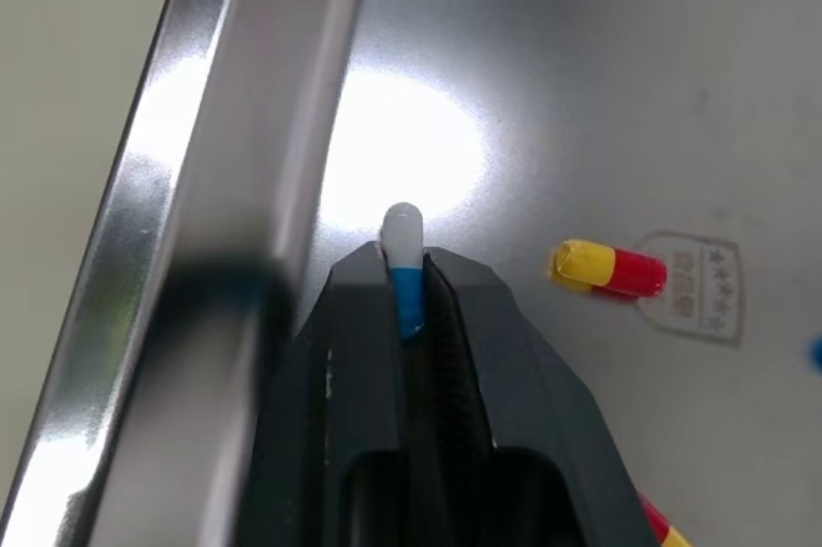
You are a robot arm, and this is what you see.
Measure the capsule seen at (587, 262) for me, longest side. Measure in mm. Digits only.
23
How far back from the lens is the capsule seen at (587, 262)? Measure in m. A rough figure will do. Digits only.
0.11
